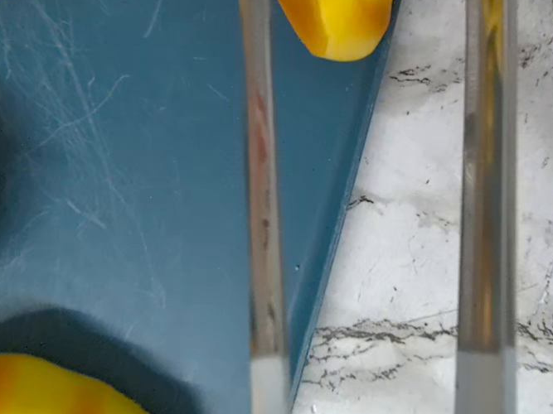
> What is the direct line distance between the surface at <165, 236> and the surface at <148, 101> (inches)?
1.8 inches.
> Find the distance between the surface at <535, 286> and the camera. [inches]
8.1 inches.
> How far off is the surface at <213, 354> from whoever took this picture (inches)?
8.7 inches.
> Work out how far the surface at <535, 286> is from the surface at <233, 161>. [inches]
4.9 inches.
